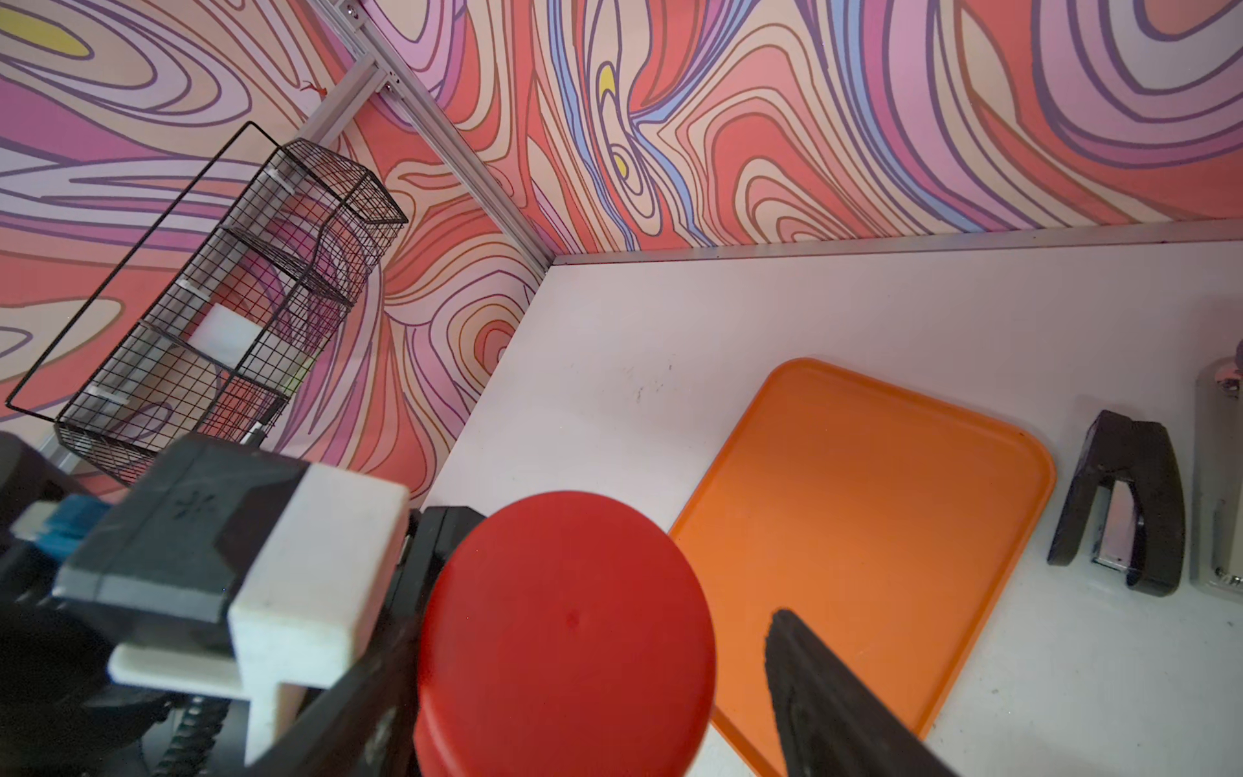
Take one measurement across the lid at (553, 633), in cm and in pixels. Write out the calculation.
Actual size ~ 6.0 cm
Endpoints: (421, 633), (714, 633)
Apparent size = 714 - 421 = 293 px
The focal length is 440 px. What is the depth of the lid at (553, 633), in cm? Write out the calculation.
Distance = focal length * actual size / apparent size = 440 * 6.0 / 293 = 9.0 cm
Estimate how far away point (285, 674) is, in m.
0.09
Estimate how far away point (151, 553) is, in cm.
7.6
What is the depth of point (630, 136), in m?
0.56
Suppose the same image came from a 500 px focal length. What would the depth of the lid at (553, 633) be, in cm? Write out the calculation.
Distance = focal length * actual size / apparent size = 500 * 6.0 / 293 = 10.2 cm
